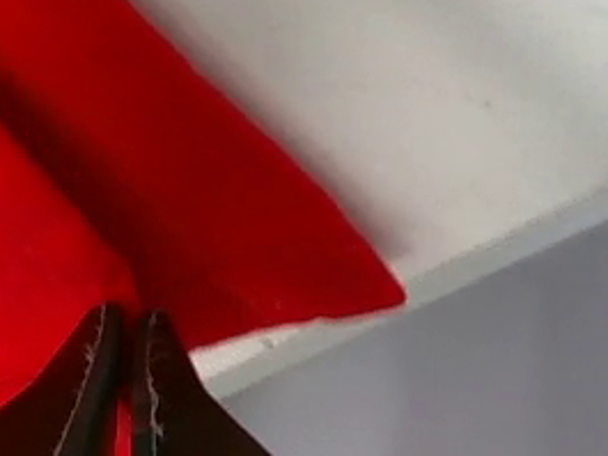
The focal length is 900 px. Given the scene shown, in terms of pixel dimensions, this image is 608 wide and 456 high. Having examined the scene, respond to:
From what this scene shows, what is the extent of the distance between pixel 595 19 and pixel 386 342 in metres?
0.090

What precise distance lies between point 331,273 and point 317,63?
4.3 centimetres

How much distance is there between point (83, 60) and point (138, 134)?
0.050ft

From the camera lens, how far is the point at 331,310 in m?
0.165

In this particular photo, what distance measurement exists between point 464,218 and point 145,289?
0.188ft

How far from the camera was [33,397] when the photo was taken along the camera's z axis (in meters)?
0.087

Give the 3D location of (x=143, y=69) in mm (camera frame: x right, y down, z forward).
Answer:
(-24, -23, 130)

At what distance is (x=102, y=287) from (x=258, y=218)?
33mm

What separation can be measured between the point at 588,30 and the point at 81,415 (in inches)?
3.18

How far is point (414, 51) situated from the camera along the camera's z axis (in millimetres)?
128

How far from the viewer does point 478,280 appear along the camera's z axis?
172mm

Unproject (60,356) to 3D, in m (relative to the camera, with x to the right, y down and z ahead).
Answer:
(-0.030, 0.016, 0.108)

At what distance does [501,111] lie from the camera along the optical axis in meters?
0.136

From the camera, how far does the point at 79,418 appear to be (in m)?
0.098

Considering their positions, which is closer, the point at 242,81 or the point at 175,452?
the point at 175,452

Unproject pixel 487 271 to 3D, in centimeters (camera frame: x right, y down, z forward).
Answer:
(3.2, 0.8, 17.0)

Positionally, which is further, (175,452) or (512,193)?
(512,193)

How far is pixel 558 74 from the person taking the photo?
12.9 cm

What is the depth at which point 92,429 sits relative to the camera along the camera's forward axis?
98 millimetres

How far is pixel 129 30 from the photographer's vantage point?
125 millimetres
